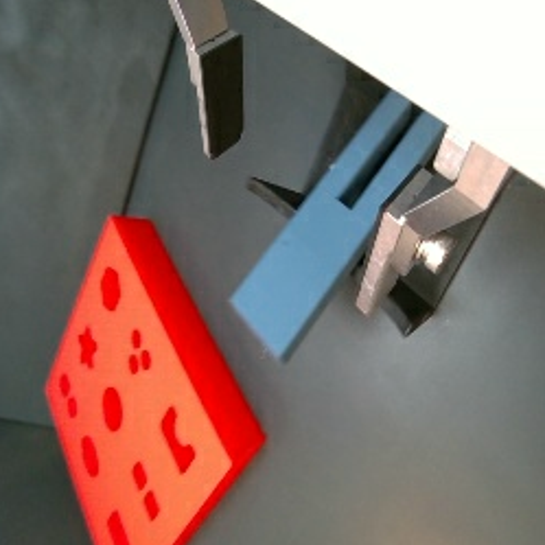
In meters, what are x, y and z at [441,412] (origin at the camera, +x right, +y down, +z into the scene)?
(0.114, 0.071, 0.231)

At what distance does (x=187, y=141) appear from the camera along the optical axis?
36.1 cm

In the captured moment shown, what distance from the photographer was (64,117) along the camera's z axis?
1.211 feet

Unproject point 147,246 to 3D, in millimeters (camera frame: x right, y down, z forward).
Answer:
(-134, -21, 365)

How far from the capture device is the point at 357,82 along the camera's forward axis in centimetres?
24.9

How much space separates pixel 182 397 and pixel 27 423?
14.11 inches

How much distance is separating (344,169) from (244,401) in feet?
0.621

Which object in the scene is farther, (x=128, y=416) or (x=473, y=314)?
(x=128, y=416)

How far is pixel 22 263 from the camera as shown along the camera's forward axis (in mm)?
415

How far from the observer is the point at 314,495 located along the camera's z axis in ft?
0.937

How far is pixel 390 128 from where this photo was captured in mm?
216

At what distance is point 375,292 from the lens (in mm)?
127

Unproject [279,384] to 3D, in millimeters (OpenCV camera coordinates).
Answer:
(6, 74, 303)

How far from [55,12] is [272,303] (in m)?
0.334

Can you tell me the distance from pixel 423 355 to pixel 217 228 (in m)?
0.203

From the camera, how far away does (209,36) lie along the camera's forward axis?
0.394ft

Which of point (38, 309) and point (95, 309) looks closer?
point (95, 309)

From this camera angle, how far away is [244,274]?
1.058 ft

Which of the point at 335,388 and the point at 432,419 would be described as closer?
the point at 432,419

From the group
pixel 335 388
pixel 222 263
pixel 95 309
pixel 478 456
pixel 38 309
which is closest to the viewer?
pixel 478 456

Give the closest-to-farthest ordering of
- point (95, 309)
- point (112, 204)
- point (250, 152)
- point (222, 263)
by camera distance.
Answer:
point (250, 152)
point (222, 263)
point (95, 309)
point (112, 204)

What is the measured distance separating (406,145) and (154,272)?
25.1 centimetres

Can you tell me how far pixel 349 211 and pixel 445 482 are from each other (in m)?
0.155
